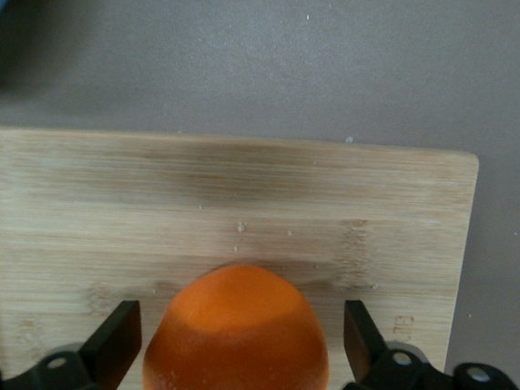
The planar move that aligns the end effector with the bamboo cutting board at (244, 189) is 0 cm to the right and 6 cm up.
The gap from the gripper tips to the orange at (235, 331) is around 4 cm.
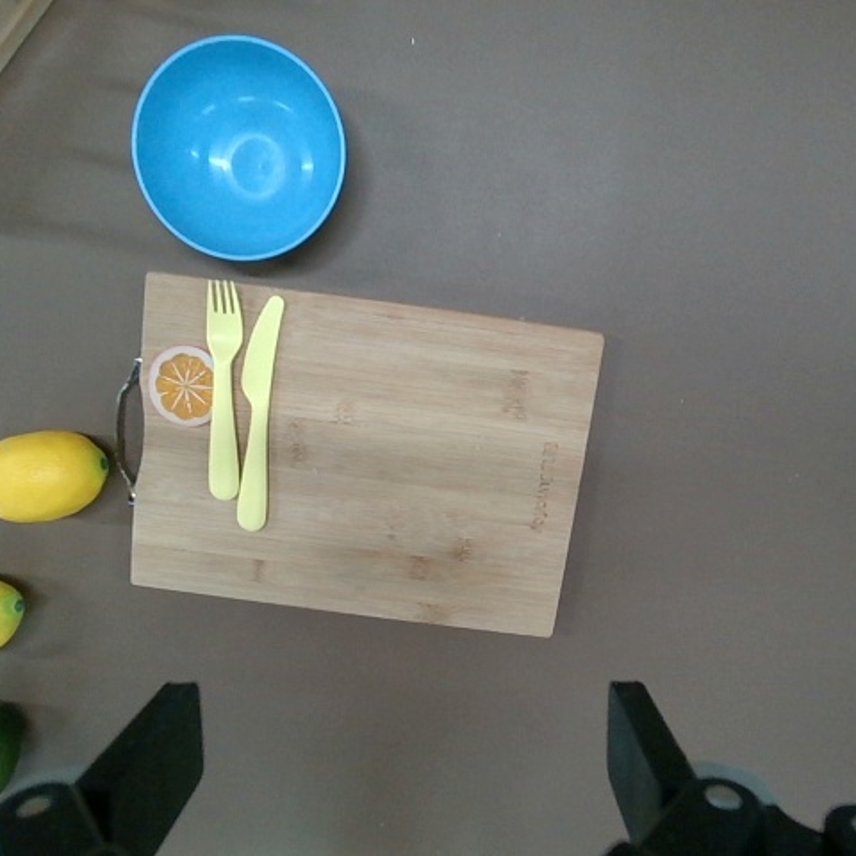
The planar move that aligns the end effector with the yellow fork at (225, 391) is 15 cm to the left and 6 cm up.
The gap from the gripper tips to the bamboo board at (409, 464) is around 35 cm.
